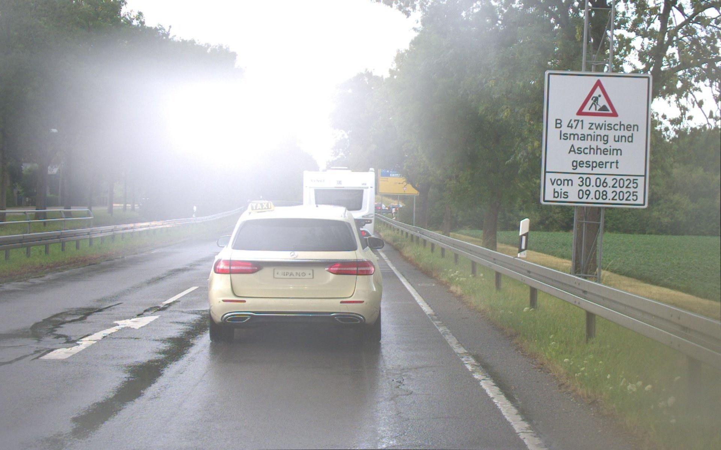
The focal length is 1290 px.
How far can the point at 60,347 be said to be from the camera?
1344 centimetres

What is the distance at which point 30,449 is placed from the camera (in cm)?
791

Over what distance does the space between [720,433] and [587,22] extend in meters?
22.1

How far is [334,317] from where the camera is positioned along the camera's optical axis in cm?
1271

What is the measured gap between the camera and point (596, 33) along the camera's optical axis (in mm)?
28409

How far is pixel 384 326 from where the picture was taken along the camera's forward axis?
13236mm

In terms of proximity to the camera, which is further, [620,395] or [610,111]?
[610,111]

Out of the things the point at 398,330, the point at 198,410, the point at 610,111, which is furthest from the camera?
the point at 610,111

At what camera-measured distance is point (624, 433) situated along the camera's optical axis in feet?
28.1

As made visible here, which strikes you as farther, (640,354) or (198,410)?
(640,354)

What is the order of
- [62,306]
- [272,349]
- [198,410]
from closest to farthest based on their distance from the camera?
[198,410] → [272,349] → [62,306]

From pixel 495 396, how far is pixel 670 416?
193 centimetres

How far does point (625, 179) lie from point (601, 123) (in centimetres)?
112

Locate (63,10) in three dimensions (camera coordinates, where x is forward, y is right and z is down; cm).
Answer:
(5651, -1293, -916)

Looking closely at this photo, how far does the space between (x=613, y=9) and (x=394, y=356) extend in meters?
19.3

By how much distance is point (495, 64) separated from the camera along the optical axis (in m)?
29.2

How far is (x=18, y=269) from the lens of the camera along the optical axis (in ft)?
87.8

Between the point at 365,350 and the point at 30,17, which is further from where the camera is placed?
the point at 30,17

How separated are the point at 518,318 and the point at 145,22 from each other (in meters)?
59.4

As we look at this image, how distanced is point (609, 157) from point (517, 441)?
53.7ft

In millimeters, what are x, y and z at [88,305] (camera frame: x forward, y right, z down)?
(18911, -3957, 1246)

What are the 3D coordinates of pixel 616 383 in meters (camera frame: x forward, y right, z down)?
(9.87, 1.98, 1.25)

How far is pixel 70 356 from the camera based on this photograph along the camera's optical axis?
12.6m
